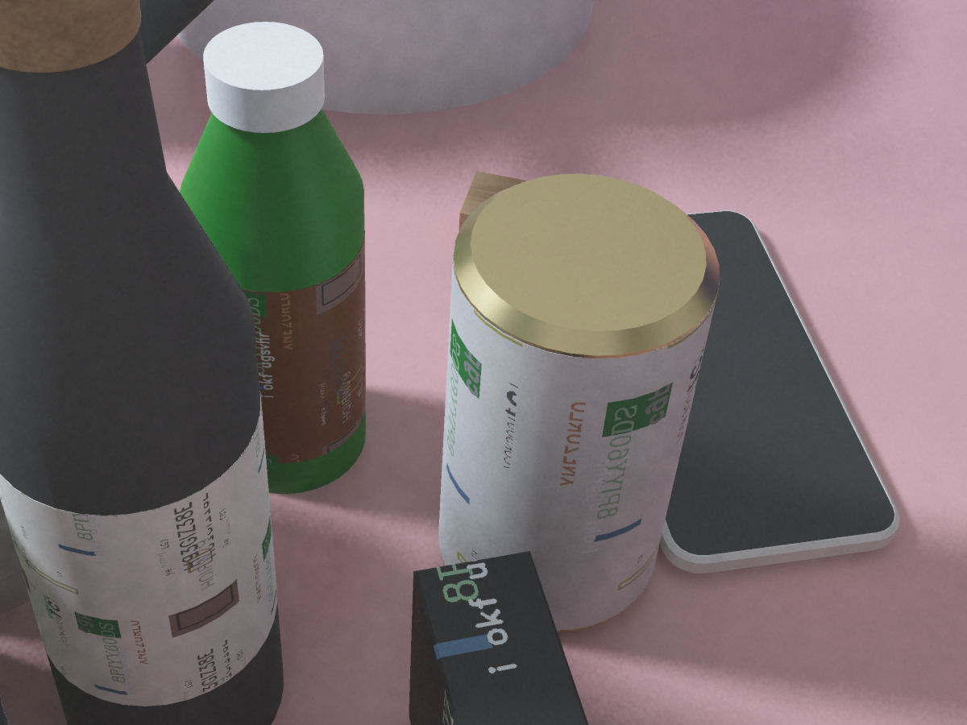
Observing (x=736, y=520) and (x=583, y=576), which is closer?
(x=583, y=576)

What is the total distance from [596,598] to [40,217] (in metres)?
0.207

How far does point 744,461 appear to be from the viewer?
0.462m

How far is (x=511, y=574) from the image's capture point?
1.156ft

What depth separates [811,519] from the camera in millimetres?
447

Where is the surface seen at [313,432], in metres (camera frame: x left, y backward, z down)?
(0.051, -0.436, 0.021)

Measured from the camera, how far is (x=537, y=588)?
0.350 meters

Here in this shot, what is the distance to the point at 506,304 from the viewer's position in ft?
1.121

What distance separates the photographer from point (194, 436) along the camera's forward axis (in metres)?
0.295

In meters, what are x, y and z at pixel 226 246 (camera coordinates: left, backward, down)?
(0.068, -0.382, -0.031)

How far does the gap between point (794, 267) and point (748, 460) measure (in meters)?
0.107

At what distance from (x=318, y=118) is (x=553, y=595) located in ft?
0.477

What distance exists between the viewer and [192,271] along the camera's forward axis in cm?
28.4

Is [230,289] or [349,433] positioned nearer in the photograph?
[230,289]

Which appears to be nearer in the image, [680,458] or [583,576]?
[583,576]

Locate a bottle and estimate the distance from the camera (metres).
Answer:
[288, 243], 0.381 metres

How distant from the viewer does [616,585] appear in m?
0.410

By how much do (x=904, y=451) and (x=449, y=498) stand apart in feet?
0.541
